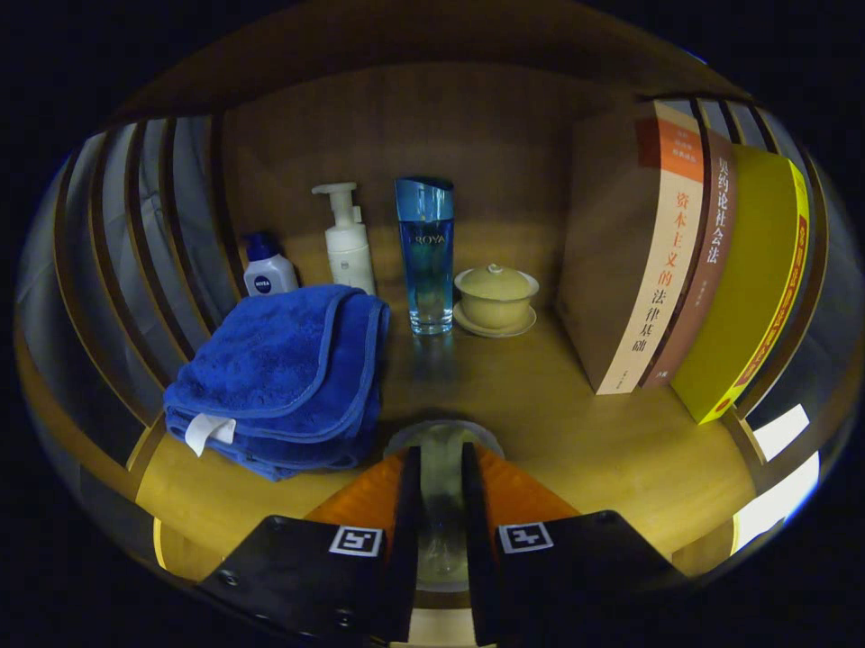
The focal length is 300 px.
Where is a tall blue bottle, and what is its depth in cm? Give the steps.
Position in the image: (424, 256)
Opposite edges: (402, 257), (452, 255)
Size in the image = sqrt((452 - 402)^2 + (257 - 255)^2) = 50 px
Physical size ≈ 4.9 cm
Depth = focal length * physical size / size in the image = 300 * 4.9 / 50 = 29.4 cm
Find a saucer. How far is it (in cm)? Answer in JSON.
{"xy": [495, 333], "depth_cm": 31.5}
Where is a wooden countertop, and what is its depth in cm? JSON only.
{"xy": [589, 450], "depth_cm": 19.2}
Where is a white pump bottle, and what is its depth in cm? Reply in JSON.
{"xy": [346, 238], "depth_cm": 29.5}
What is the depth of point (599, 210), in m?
0.221
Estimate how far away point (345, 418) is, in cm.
17.5
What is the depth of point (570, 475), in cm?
17.5
